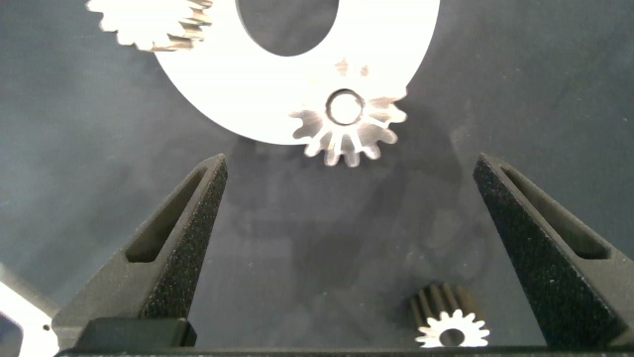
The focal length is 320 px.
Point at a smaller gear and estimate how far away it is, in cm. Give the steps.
Position in the image: (450, 323)
Endpoints: (415, 316), (476, 315)
Size in the image = √((476 - 415)² + (316 - 315)²) = 61 px
Physical size ≈ 3.4 cm
Distance from the camera = focal length × physical size / size in the image = 320 × 3.4 / 61 = 17.8 cm
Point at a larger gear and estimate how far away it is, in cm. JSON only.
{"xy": [349, 112], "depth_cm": 13.0}
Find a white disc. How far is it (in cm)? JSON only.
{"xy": [243, 83], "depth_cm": 16.4}
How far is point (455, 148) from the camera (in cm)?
17.4
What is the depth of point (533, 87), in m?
0.161
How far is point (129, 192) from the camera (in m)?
0.196
